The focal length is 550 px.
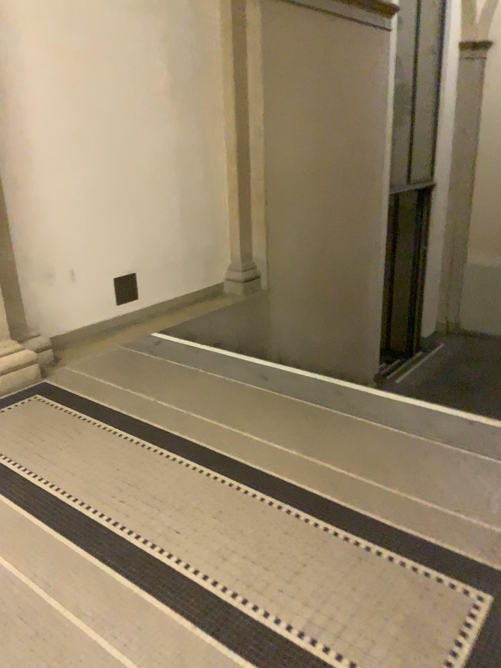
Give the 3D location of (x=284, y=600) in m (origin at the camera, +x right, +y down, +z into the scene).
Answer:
(0.10, 0.81, 1.63)

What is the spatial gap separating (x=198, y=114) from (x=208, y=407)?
2.60m

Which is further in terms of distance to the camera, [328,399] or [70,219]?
[70,219]

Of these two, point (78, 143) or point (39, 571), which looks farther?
point (78, 143)

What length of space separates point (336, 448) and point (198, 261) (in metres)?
2.65

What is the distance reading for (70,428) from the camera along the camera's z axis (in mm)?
2678

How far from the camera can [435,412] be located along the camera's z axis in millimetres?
2682

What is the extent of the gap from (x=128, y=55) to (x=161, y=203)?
1.04 metres

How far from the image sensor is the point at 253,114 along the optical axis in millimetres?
4551

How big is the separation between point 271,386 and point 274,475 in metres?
0.85

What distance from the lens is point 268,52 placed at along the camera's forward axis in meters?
4.50

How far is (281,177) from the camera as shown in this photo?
4.89 metres

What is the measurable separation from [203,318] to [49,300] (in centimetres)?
129

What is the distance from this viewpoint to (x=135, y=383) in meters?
3.13

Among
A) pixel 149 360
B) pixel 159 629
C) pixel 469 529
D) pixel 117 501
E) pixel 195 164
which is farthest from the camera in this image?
pixel 195 164

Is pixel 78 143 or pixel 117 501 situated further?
pixel 78 143

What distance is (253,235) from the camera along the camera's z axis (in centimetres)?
486

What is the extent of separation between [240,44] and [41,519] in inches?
153

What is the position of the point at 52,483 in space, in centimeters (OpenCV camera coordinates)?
(-80, 64, 224)

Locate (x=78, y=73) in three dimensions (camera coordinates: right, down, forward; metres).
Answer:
(-1.08, -1.60, 3.47)

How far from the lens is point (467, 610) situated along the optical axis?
1.57 meters

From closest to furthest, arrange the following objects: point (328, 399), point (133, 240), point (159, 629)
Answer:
point (159, 629) → point (328, 399) → point (133, 240)

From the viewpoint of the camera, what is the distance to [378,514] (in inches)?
78.4
